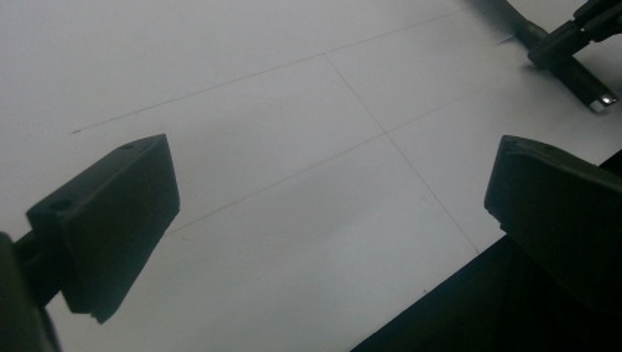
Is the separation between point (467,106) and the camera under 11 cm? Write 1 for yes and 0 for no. 0
